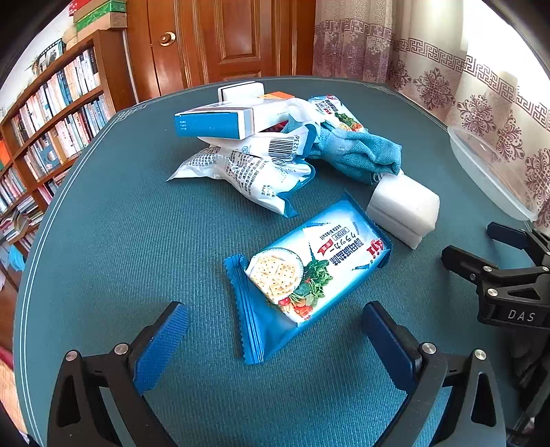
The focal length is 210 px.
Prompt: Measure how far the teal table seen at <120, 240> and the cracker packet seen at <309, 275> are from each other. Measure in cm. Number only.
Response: 15.0

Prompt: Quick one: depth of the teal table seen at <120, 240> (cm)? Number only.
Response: 13.9

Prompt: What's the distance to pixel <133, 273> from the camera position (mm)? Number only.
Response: 123

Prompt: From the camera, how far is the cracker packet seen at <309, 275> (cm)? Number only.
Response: 10.5

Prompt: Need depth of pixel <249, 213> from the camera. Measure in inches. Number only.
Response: 6.0

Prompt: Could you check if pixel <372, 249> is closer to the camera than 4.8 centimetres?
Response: no

